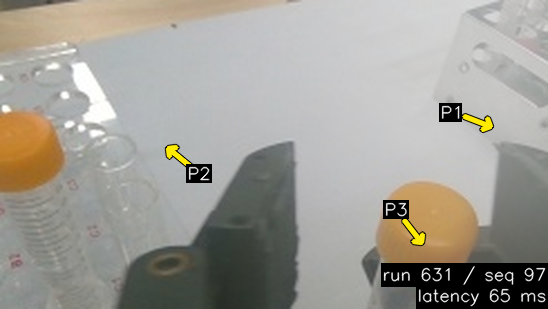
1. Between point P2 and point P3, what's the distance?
~0.235 m
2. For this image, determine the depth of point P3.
~0.095 m
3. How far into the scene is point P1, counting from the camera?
~0.332 m
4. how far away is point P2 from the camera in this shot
~0.310 m
